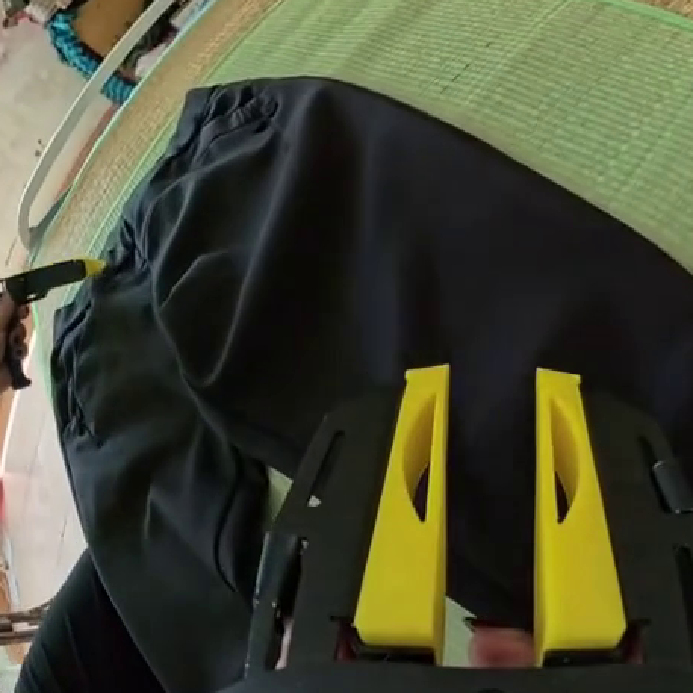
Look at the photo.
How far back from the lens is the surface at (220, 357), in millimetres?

370mm

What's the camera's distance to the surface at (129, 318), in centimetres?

49.3cm

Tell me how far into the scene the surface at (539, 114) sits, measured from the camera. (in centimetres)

28.1cm

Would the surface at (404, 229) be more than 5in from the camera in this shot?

yes

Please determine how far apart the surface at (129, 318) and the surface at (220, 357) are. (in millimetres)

200mm

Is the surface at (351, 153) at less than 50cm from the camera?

yes

